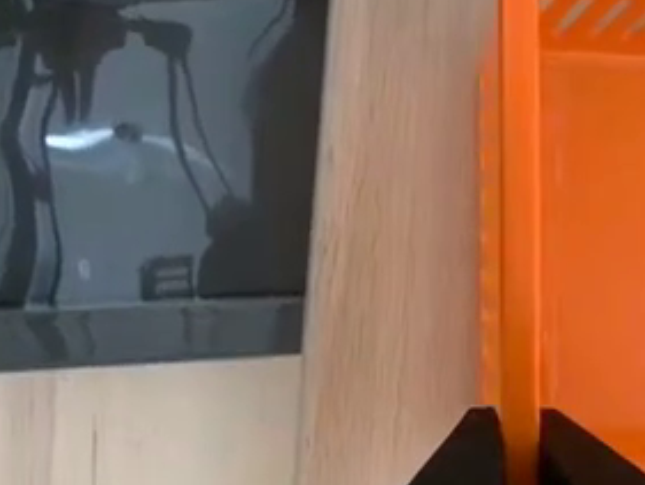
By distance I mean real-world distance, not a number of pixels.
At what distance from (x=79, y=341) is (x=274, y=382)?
0.236 ft

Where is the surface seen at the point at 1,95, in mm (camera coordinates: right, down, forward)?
(-109, -50, 285)

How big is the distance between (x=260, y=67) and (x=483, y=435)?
224 mm

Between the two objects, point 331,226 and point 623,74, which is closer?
point 331,226

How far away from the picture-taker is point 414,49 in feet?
0.47

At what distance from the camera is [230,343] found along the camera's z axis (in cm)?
29.3

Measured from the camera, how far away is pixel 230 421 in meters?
0.29

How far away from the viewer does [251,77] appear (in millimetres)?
291

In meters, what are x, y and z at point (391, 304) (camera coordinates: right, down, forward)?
(0.013, 0.012, 0.141)

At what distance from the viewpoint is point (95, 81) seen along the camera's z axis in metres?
0.29

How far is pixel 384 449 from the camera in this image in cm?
14.2

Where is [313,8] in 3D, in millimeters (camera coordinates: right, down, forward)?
(-2, -88, 293)

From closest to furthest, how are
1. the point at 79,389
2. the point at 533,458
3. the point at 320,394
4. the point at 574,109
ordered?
the point at 533,458
the point at 320,394
the point at 574,109
the point at 79,389

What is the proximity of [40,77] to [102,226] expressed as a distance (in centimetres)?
5.5

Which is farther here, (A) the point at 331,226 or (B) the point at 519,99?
(A) the point at 331,226

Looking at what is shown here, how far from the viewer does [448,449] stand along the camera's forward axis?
8.7cm

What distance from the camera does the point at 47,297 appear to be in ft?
0.94

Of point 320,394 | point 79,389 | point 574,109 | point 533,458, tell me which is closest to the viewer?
point 533,458

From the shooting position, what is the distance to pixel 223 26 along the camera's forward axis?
0.29 metres

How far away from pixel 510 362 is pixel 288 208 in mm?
212

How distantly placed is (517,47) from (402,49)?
0.06 meters

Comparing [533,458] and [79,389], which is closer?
[533,458]

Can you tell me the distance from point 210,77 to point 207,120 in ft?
0.05
